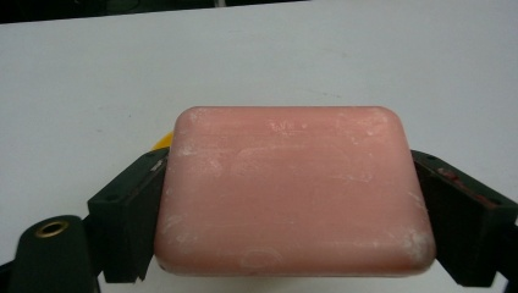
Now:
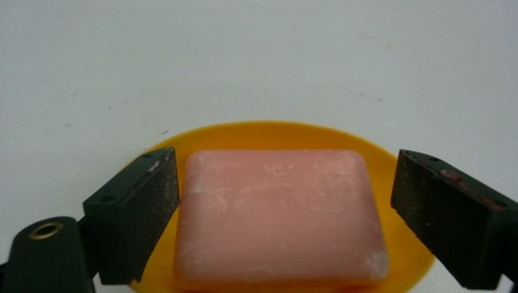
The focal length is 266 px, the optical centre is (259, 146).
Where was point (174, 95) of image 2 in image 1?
[179, 103]
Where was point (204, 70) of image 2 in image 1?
[200, 83]
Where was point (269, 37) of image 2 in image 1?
[249, 55]
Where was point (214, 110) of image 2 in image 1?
hidden
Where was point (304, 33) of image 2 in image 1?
[277, 50]
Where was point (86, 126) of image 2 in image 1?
[113, 130]
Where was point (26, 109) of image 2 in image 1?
[65, 121]
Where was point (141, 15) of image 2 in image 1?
[145, 44]
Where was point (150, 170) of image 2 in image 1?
on the gripper
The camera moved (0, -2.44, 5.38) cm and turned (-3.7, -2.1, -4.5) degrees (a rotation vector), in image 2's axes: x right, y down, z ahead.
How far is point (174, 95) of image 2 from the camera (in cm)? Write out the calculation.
Same point in image 1: (179, 103)
Lens distortion: small
Corrected for the turn = (179, 103) rotated by (3.7, 2.1, 4.5) degrees = (193, 80)
Parallax in x = 193 - 174 = 19 px
Pixels from centre = 193 - 259 = -66 px
Depth = (focal length * move right - pixels from centre * move ahead) / parallax = (266 * 0 - (-66) * 5.38) / 19 = (0 - (-355.08)) / 19 = 355.08 / 19 = 18.7 cm
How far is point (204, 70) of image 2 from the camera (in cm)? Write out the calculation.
Same point in image 1: (200, 83)
Lens distortion: small
Corrected for the turn = (200, 83) rotated by (3.7, 2.1, 4.5) degrees = (215, 61)
Parallax in x = 215 - 204 = 11 px
Pixels from centre = 215 - 259 = -44 px
Depth = (focal length * move right - pixels from centre * move ahead) / parallax = (266 * 0 - (-44) * 5.38) / 11 = (0 - (-236.72)) / 11 = 236.72 / 11 = 21.5 cm
